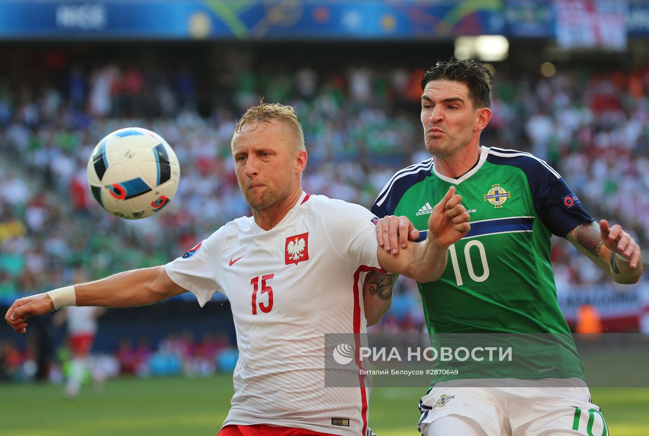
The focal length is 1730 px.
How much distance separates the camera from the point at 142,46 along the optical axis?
5544cm

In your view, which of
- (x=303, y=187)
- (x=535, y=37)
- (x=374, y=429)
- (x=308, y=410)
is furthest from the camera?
(x=535, y=37)

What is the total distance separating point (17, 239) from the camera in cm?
3959

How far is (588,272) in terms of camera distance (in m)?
46.5

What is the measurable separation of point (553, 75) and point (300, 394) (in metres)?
51.3

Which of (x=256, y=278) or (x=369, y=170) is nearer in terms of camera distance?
(x=256, y=278)

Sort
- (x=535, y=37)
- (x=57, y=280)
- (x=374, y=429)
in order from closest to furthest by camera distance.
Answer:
(x=374, y=429) → (x=57, y=280) → (x=535, y=37)

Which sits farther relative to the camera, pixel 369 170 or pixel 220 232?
pixel 369 170

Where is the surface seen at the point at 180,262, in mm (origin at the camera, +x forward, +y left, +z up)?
(10461, 874, -267)

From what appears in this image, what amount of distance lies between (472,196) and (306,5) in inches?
1634

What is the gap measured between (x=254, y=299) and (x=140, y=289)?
1218 mm

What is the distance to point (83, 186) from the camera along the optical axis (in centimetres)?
4266

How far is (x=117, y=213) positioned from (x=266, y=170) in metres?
2.36

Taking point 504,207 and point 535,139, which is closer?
point 504,207

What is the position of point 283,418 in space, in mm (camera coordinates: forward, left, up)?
(9102, 214, -1057)

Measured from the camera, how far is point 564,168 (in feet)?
170

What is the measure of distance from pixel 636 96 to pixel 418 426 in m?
48.4

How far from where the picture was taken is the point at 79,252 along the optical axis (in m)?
39.8

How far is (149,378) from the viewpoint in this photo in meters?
36.9

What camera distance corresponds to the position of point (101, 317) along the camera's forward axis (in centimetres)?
3681

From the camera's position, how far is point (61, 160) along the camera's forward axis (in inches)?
1764

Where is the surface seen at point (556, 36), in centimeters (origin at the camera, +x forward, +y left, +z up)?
(5428, -730, 569)

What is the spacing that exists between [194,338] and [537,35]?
67.9 feet
